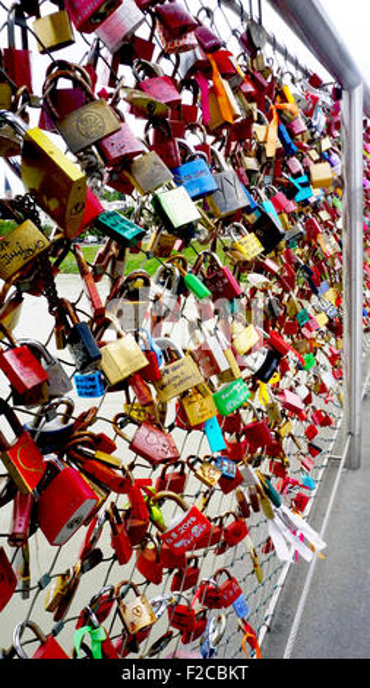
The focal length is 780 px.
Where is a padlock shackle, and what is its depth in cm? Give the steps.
Position in the image: (56, 406)
Opposite edges: (35, 416), (73, 403)
Apparent size = sqrt((73 - 35)^2 + (416 - 403)^2) = 40 px
Physical size: about 2.2 cm
Distance = focal length * physical size / apparent size = 780 * 2.2 / 40 = 42.9 cm
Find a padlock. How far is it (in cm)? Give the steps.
Position in the image: (53, 180)
Opposite edges: (28, 129), (79, 232)
Apparent size = sqrt((79 - 28)^2 + (232 - 129)^2) = 115 px
Physical size: about 5.5 cm
Distance = focal length * physical size / apparent size = 780 * 5.5 / 115 = 37.3 cm
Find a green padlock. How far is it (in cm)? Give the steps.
Position in the image: (119, 227)
Opposite edges: (97, 218), (142, 237)
Apparent size = sqrt((142 - 97)^2 + (237 - 218)^2) = 49 px
Physical size: about 2.8 cm
Distance = focal length * physical size / apparent size = 780 * 2.8 / 49 = 44.6 cm
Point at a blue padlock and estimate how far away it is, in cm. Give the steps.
Position in the image: (195, 173)
Opposite edges: (180, 139), (204, 196)
Apparent size = sqrt((204 - 180)^2 + (196 - 139)^2) = 62 px
Physical size: about 4.1 cm
Distance = focal length * physical size / apparent size = 780 * 4.1 / 62 = 51.6 cm
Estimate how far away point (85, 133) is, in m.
0.412
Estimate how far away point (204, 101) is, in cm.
57.2
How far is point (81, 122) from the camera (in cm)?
41.0
